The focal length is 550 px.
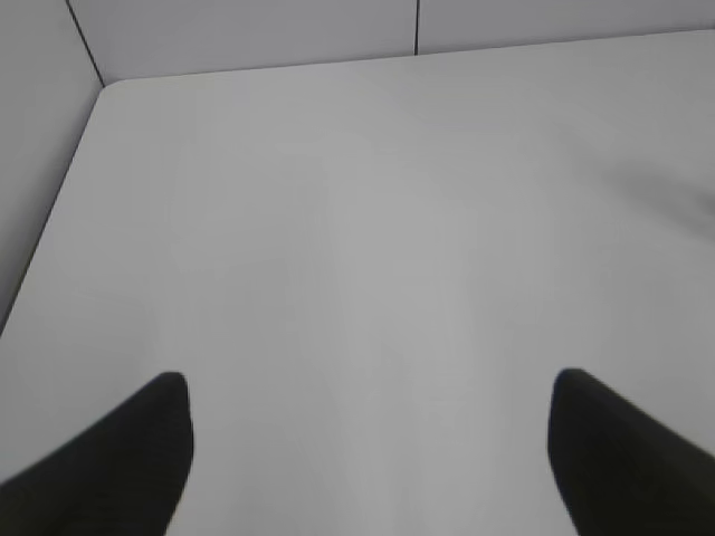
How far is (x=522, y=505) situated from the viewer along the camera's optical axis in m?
0.34

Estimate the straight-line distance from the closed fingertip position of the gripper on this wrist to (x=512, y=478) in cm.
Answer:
27.3

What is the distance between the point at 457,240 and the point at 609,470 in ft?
1.31

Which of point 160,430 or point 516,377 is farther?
point 516,377

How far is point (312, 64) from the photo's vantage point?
0.71 meters

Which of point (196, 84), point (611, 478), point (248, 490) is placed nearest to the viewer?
point (611, 478)

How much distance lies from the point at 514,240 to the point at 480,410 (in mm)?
166

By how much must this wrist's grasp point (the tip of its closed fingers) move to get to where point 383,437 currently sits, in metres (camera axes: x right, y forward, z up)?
(0.015, 0.253, -0.092)

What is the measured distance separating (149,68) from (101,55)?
0.06 meters

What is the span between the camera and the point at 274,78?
2.270 feet

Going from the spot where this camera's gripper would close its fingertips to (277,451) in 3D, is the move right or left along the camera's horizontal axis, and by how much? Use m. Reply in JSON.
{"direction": "left", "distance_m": 0.057}

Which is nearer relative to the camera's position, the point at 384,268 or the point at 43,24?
the point at 384,268

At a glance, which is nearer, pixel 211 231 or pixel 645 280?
pixel 645 280

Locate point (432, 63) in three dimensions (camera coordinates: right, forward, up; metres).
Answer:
(0.094, 0.690, 0.234)

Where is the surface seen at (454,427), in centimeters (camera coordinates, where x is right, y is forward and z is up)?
(6.6, 37.6, -12.1)

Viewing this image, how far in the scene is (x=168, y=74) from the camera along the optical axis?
2.337 ft

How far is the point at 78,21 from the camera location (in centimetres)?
65.9

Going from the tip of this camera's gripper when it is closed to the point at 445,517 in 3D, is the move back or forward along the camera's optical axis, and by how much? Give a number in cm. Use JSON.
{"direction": "forward", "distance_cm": 21.8}

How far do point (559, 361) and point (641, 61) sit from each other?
43.9cm

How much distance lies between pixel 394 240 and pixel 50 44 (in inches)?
17.27

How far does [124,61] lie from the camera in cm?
69.8

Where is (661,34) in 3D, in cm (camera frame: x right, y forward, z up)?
(38.2, 69.6, 27.1)

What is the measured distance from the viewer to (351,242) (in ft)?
1.63

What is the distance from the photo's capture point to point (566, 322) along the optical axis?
1.393ft

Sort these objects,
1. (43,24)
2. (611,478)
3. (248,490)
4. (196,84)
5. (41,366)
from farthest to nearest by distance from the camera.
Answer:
(196,84) → (43,24) → (41,366) → (248,490) → (611,478)

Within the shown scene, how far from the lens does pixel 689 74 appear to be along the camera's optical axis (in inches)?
24.93

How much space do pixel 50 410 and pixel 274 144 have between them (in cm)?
33.2
